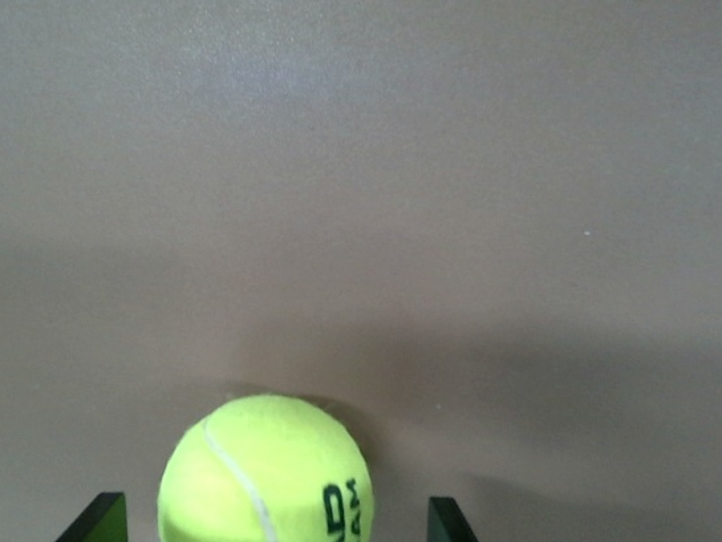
Q: from the fingertips, is the yellow-green tennis ball under 90 mm away
Yes or no?
A: Yes
